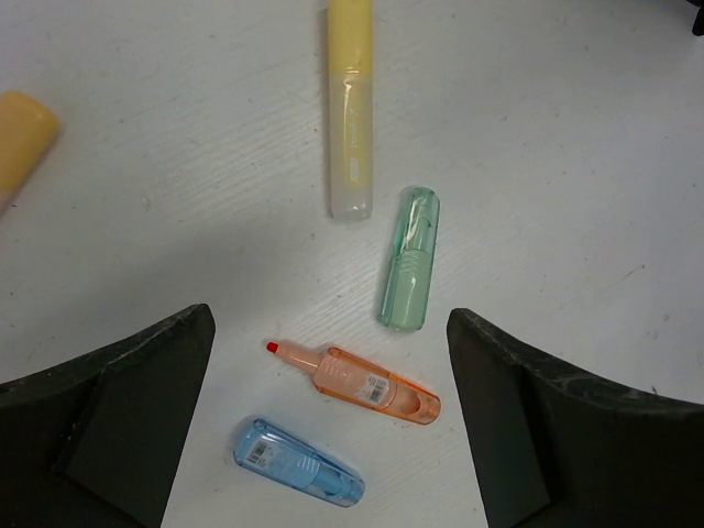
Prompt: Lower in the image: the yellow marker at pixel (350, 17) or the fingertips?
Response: the fingertips

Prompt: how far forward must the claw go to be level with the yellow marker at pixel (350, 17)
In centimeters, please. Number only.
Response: 16.0

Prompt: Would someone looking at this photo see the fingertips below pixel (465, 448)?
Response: no

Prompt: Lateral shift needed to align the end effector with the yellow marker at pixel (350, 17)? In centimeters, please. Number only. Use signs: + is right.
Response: 0.8

